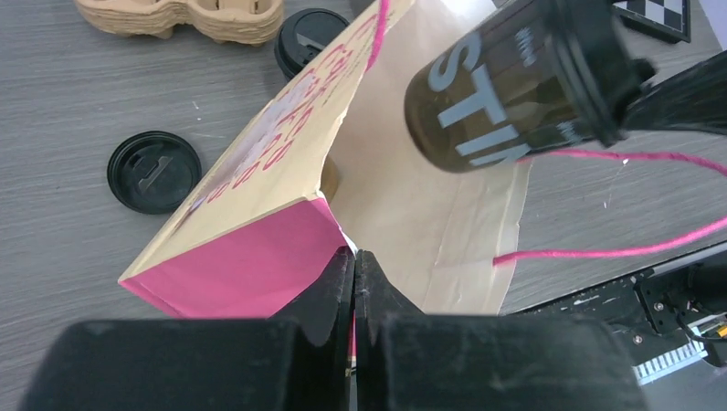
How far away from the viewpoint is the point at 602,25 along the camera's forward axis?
0.147m

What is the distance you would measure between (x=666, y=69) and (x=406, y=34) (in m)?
0.600

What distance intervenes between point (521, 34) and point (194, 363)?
176 millimetres

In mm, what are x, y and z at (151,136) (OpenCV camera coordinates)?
(-230, -75, 423)

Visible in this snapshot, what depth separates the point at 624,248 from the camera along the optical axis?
54.0 cm

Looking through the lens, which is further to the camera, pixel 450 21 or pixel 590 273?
pixel 590 273

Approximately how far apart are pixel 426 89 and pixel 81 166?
0.393 meters

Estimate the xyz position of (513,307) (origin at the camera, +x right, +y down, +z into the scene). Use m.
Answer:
(0.185, 0.126, 0.485)

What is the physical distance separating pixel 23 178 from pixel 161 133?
0.145 meters

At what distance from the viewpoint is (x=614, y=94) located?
0.506 feet

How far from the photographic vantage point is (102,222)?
16.07 inches

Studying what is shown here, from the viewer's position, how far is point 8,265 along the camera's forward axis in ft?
1.249

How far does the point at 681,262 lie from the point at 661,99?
543 millimetres

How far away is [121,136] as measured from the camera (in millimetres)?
433

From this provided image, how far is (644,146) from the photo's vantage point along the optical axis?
590 millimetres

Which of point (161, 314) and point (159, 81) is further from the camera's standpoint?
point (159, 81)

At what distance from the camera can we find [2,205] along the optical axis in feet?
1.286

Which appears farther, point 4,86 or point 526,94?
point 4,86

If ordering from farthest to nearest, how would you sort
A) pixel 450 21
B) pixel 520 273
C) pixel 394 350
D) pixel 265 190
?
pixel 520 273
pixel 450 21
pixel 265 190
pixel 394 350

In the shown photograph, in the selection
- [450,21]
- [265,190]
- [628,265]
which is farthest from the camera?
[628,265]

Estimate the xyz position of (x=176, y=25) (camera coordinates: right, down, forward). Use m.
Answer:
(-0.228, -0.220, 0.478)

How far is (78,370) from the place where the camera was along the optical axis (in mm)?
31

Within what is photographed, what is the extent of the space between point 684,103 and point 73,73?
1.786 feet
